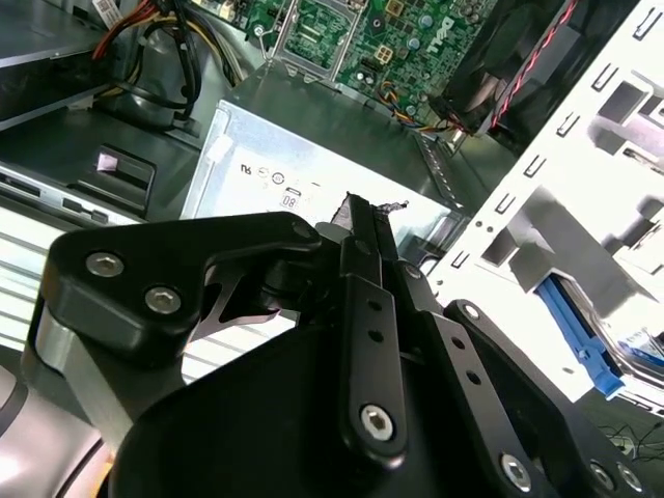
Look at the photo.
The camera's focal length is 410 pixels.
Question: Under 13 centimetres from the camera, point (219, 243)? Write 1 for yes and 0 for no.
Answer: 1

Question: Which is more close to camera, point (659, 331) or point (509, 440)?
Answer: Point (509, 440)

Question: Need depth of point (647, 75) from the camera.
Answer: Roughly 31.0 centimetres

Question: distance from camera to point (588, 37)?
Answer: Roughly 17.2 centimetres

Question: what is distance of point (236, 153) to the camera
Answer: Roughly 20.8 centimetres

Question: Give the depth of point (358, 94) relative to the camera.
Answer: Roughly 32.9 centimetres

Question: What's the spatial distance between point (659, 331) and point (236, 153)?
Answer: Roughly 51.4 centimetres

